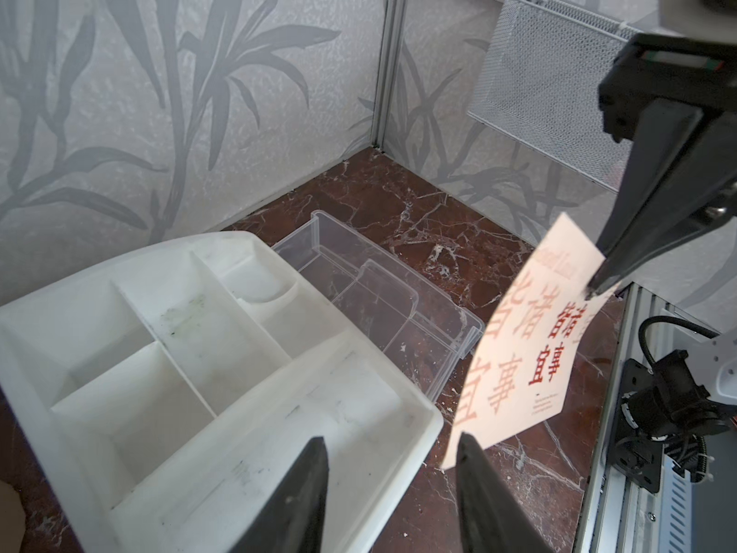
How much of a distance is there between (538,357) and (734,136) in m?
0.111

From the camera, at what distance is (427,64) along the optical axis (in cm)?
71.2

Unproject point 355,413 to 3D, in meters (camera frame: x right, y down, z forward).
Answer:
(-0.008, 0.098, 0.238)

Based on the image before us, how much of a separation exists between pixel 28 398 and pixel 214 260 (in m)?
0.135

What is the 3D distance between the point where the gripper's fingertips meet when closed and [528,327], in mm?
69

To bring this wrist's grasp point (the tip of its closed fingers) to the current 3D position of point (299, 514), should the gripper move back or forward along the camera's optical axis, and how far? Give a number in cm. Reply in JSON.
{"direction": "back", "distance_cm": 2.5}

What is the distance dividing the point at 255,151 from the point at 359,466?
57.9cm

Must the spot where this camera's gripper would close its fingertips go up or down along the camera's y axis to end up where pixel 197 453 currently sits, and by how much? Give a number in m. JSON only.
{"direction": "down", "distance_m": 0.042}

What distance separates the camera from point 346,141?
2.710 ft

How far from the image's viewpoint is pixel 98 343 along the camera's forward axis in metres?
0.234

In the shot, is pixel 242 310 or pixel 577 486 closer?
pixel 242 310

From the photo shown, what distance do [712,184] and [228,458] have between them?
0.288m

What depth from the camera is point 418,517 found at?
1.228 feet

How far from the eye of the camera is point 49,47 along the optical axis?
354 mm

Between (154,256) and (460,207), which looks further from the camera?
(460,207)

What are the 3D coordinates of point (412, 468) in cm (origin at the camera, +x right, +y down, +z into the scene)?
(3.1, 12.3, 21.1)

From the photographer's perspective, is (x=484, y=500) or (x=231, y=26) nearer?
(x=484, y=500)

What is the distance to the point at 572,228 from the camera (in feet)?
0.345

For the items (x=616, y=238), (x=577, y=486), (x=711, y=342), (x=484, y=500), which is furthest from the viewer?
(x=577, y=486)

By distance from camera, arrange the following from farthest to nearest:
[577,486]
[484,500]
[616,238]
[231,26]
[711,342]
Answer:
[231,26], [577,486], [711,342], [616,238], [484,500]

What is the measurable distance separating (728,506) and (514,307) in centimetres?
64.3

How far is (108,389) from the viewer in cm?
19.3

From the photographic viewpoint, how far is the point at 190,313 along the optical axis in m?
0.270

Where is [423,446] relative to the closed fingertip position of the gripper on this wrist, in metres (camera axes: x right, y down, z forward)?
(0.032, 0.061, 0.119)

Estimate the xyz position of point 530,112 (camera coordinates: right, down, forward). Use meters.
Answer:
(0.316, -0.297, 0.574)

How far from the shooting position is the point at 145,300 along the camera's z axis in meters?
0.249

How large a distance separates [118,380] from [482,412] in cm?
20.6
